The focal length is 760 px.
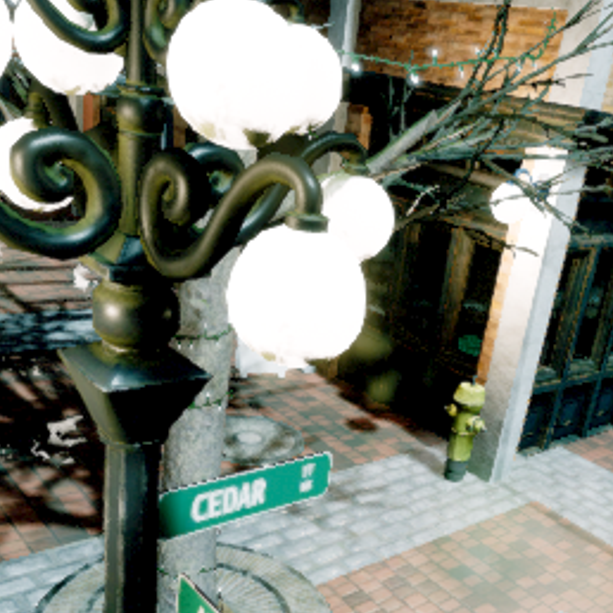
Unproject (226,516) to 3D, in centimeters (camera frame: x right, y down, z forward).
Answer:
(-23, 65, 228)

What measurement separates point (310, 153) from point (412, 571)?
169 inches

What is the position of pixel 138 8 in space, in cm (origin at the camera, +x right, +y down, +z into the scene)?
(-32, -59, 172)

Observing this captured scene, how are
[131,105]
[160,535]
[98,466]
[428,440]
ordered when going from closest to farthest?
[131,105] → [160,535] → [98,466] → [428,440]

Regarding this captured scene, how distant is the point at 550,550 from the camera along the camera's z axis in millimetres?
5961

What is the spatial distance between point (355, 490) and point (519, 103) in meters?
3.51

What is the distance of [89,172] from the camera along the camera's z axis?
1746mm

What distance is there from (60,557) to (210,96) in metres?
4.71

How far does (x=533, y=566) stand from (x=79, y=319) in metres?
6.63

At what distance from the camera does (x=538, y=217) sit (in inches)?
251

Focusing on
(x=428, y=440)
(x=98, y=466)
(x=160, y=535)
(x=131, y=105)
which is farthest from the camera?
(x=428, y=440)

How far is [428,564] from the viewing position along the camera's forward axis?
5.62m

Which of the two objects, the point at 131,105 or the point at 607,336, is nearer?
the point at 131,105

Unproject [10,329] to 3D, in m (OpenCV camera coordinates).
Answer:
(-3.39, 0.36, 9.50)

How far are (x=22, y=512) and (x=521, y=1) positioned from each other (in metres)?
5.66

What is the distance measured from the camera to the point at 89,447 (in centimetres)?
692

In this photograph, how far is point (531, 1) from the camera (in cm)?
645

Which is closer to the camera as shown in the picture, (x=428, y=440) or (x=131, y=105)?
(x=131, y=105)

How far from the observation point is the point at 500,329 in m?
6.76

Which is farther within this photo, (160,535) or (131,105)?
(160,535)

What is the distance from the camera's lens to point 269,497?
2360 millimetres

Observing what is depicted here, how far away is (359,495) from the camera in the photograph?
651 centimetres

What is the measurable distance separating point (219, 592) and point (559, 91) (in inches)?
181
